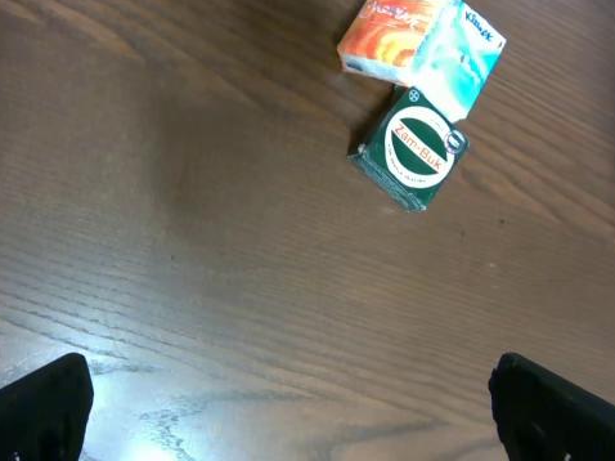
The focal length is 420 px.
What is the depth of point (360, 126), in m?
0.301
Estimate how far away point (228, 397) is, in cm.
27.6
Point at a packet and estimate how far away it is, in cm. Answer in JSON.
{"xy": [408, 156], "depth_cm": 28.4}
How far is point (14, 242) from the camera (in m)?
0.241
